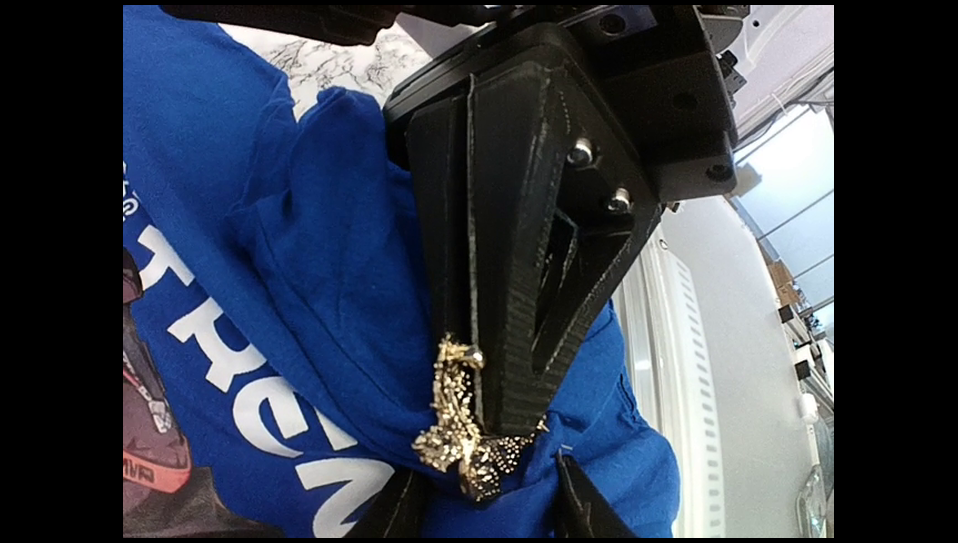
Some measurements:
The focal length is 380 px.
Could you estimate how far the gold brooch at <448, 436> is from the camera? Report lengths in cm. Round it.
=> Roughly 7 centimetres from the viewpoint.
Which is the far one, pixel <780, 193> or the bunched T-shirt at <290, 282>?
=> I'd go with pixel <780, 193>.
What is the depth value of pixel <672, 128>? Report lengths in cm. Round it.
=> It's about 8 centimetres away.
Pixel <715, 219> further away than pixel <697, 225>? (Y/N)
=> Y
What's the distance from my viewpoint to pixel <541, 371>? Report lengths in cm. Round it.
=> Roughly 8 centimetres.
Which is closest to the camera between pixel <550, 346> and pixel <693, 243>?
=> I'd say pixel <550, 346>.
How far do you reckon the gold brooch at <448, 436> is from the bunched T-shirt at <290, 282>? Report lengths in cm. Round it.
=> Somewhere around 6 centimetres.
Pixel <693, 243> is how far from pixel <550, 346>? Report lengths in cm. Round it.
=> approx 35 centimetres
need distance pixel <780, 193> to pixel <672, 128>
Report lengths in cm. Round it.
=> ~325 centimetres
